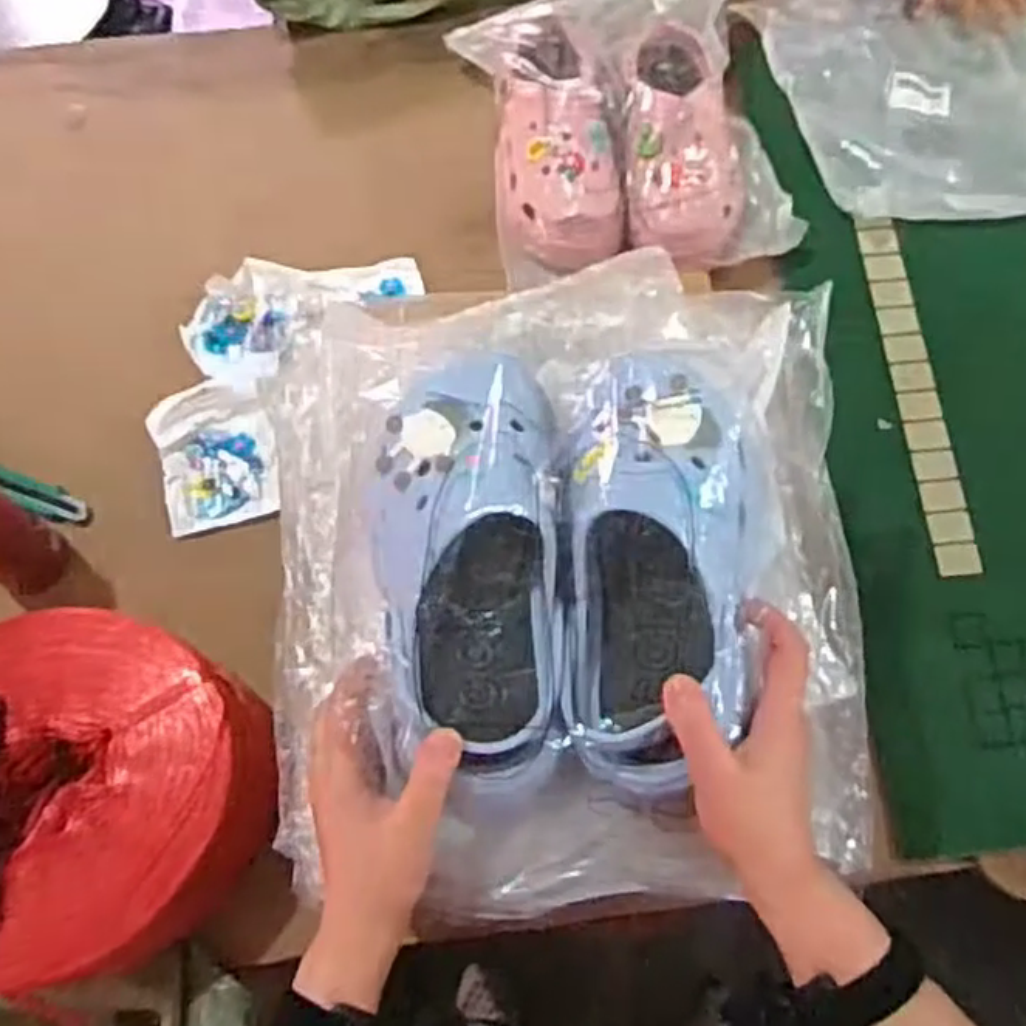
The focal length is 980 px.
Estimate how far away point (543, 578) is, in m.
0.50
